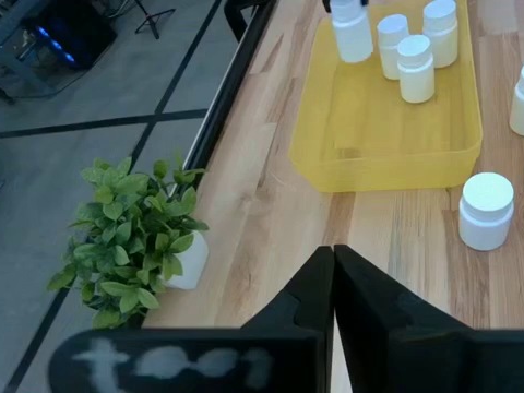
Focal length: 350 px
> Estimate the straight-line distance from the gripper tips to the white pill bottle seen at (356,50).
369 millimeters
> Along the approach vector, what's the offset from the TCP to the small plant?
198 millimeters
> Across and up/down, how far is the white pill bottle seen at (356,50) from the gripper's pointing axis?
right by 51 millimeters; up by 79 millimeters
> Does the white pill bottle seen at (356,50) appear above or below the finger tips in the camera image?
above
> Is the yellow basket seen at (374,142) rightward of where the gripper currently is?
yes
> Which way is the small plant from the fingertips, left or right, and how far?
left by 163 millimeters
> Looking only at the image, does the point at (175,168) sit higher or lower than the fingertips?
higher
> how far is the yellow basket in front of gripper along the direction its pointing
328 millimeters
